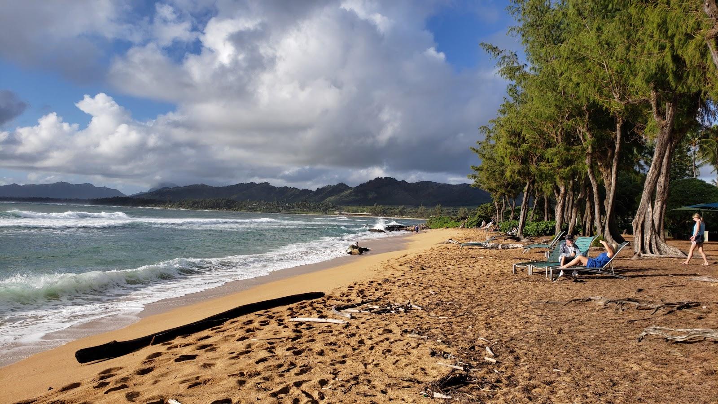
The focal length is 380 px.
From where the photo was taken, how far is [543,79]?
51.7ft

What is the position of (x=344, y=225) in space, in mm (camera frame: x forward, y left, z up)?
(68938, 2623, -4156)

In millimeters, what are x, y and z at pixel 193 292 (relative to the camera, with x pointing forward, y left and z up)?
(9828, 4240, -2318)

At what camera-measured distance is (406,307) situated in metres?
6.43

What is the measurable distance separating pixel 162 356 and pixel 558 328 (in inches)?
192

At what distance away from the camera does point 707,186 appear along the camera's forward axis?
22.2m

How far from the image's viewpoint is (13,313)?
760 centimetres

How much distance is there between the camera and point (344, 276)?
11391mm

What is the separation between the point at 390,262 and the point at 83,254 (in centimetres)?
1320

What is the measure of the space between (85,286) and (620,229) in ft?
101

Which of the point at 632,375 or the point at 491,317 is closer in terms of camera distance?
the point at 632,375

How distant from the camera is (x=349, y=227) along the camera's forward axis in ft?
190

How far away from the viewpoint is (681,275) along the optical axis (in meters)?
8.63

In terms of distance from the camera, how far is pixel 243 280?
11594 mm

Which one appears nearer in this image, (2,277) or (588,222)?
(2,277)

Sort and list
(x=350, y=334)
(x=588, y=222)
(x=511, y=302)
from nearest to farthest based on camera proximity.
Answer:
1. (x=350, y=334)
2. (x=511, y=302)
3. (x=588, y=222)

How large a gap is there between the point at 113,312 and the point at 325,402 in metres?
6.59

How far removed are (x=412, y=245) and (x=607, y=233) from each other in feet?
40.6

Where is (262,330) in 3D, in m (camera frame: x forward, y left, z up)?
(5.45, 1.37, -1.82)

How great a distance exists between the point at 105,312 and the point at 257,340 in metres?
4.79

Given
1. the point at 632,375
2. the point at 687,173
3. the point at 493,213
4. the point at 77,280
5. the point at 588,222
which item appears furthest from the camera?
the point at 493,213

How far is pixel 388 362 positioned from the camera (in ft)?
13.1

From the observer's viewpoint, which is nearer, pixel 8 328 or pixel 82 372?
pixel 82 372
